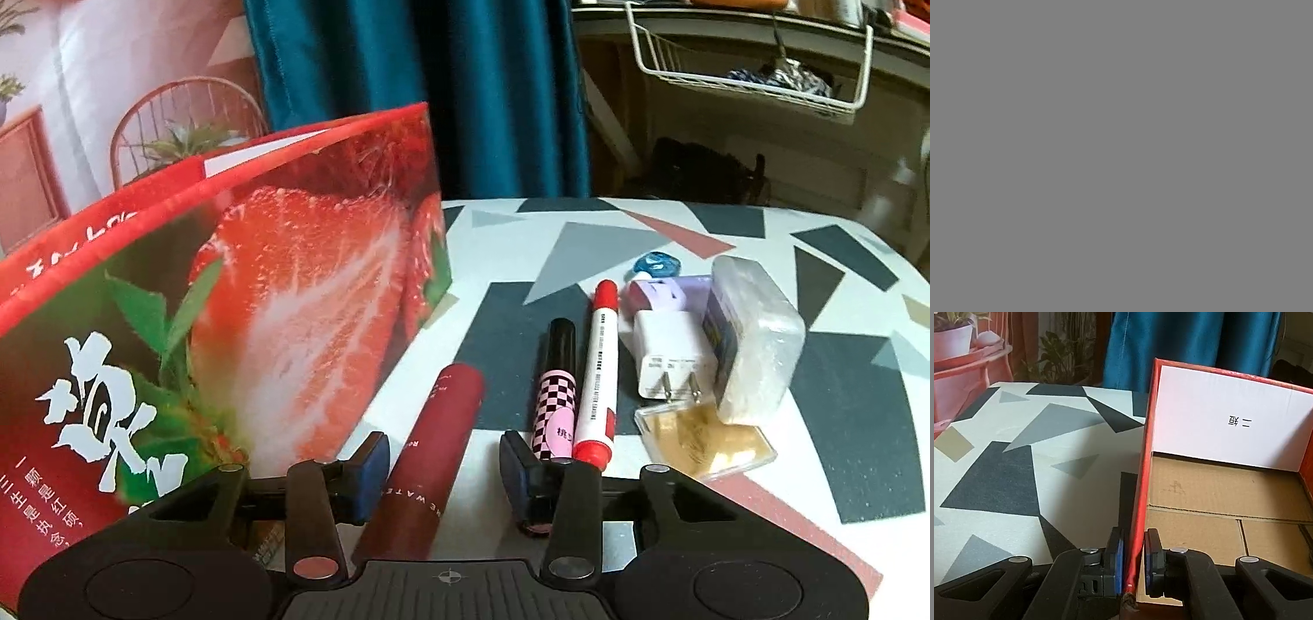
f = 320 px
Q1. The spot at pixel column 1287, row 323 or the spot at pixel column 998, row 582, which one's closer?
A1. The spot at pixel column 998, row 582.

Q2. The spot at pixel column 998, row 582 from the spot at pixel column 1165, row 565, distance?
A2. 2.2 inches.

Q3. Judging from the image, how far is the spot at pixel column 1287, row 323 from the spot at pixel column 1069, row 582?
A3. 55.4 inches.

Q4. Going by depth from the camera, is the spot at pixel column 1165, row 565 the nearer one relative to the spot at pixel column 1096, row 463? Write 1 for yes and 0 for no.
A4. 1

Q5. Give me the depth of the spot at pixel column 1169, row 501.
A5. 13.8 inches.

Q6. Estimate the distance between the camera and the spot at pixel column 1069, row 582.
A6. 3.2 inches.

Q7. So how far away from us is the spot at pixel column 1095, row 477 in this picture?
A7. 15.1 inches.

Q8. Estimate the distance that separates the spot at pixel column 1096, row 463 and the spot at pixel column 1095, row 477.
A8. 1.1 inches.

